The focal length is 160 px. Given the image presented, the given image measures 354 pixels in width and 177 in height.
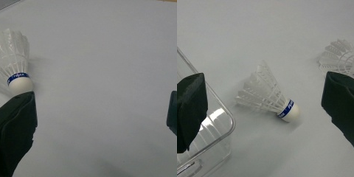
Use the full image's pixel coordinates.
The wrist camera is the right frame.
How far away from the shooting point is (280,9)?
1.288ft

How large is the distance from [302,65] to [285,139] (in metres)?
0.138

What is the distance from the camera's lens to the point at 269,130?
202mm

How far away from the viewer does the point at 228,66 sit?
0.825ft

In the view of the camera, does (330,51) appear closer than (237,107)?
No

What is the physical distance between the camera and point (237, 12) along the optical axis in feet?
1.146

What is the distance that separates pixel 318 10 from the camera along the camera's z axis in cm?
42.1

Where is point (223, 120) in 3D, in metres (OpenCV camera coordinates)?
(-0.053, 0.040, 0.197)

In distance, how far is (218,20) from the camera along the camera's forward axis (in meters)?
0.321

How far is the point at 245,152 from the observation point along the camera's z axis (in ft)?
0.591

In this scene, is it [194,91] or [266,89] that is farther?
[266,89]

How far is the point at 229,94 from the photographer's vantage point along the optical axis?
22.1cm

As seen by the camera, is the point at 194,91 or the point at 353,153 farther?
the point at 353,153

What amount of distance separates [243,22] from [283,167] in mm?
280

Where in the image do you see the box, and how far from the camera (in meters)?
[211,127], 0.188 meters

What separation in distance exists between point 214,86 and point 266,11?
245 millimetres

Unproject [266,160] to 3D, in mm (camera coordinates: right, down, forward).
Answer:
(1, 81, 180)

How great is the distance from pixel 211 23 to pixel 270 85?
21.0cm
